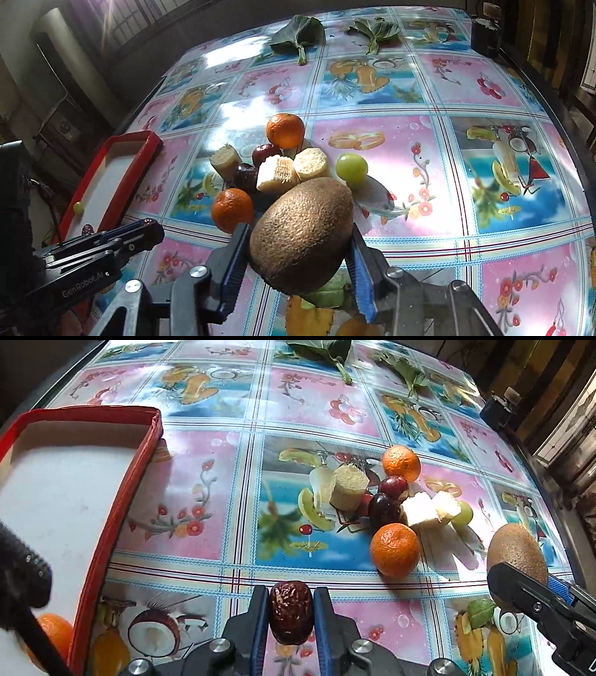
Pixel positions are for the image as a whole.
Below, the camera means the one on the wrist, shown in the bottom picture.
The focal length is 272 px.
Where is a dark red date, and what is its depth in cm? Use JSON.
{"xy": [290, 612], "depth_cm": 11.1}
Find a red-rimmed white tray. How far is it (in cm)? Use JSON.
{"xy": [118, 509], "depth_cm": 14.4}
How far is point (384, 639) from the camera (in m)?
0.160
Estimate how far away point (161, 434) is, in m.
0.211
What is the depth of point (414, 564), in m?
0.169
